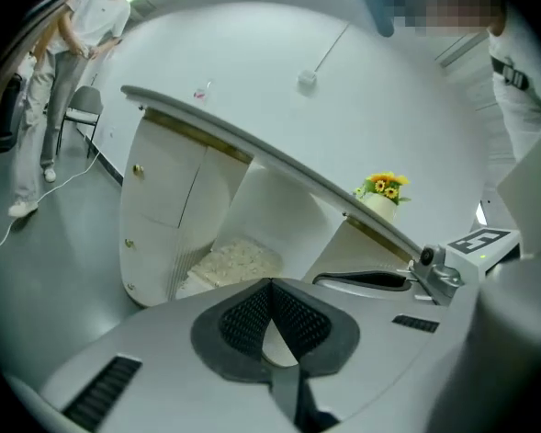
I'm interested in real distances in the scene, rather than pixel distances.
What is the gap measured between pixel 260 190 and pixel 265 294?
66.4 centimetres

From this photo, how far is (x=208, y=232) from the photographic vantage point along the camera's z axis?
1.424 ft

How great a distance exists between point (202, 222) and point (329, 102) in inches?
36.45

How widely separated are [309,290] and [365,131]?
97.5 centimetres

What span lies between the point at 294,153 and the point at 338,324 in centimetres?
80.4

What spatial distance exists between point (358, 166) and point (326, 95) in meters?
0.48

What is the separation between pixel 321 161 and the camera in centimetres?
72.8

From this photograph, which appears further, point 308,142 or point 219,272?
point 308,142

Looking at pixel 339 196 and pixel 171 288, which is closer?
pixel 339 196

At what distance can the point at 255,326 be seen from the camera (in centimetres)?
8.1

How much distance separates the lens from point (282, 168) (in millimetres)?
234

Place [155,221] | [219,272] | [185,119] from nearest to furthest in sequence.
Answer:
1. [185,119]
2. [155,221]
3. [219,272]

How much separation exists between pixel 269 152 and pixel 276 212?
0.53 m

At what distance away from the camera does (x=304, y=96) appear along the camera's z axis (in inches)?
25.45

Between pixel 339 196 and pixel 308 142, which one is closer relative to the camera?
pixel 339 196

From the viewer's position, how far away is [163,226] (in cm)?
31.7

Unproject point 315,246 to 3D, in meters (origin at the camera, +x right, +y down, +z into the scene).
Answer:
(0.257, 0.176, 0.767)

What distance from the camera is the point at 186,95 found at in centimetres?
44.3

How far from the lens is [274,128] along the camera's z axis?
712mm

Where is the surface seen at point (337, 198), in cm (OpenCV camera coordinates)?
(12.7, -3.4, 24.5)

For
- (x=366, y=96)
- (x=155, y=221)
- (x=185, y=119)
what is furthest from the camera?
(x=366, y=96)

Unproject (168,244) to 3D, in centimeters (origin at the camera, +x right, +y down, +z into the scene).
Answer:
(-28.8, 8.1, 34.3)

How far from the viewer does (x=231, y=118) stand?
719mm
